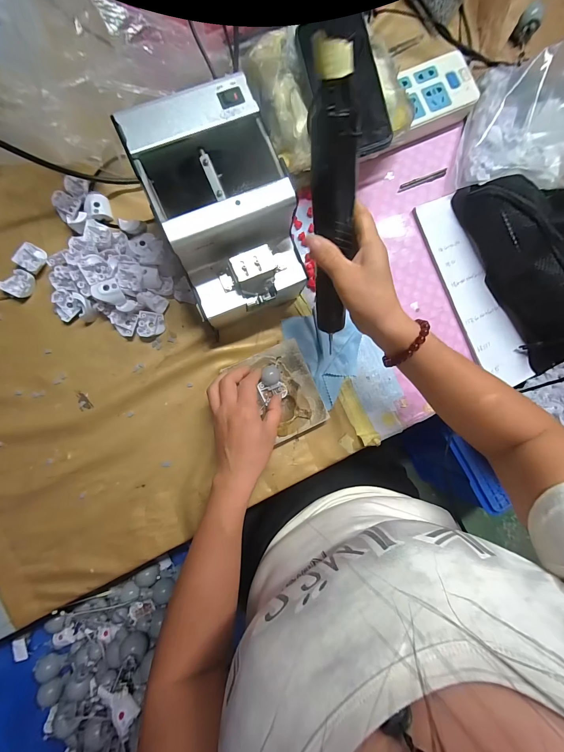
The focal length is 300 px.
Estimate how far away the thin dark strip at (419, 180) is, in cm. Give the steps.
Edge pixels: (398, 189), (446, 172)
Actual span across the view ≈ 7.4 cm
Span in pixels = √((446 − 398)² + (189 − 172)²) = 51 px
Distance from the camera = focal length × actual span / span in pixels = 300 × 7.4 / 51 = 43.5 cm
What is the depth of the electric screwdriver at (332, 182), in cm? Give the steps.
Edge pixels: (333, 37), (333, 333)
Actual span across the view ≈ 28.3 cm
Span in pixels = 333 − 37 = 296 px
Distance from the camera = focal length × actual span / span in pixels = 300 × 28.3 / 296 = 28.7 cm
